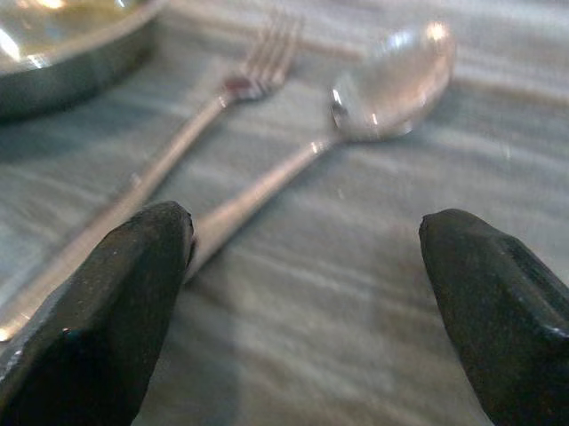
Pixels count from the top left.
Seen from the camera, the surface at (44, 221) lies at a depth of 107 mm.
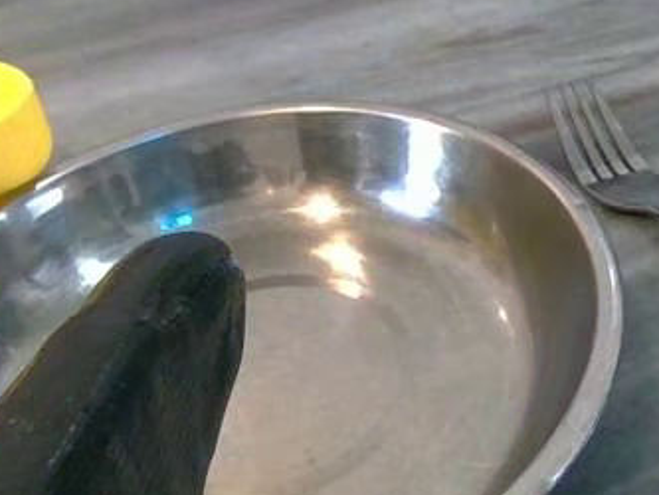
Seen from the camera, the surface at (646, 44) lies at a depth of 313 mm.
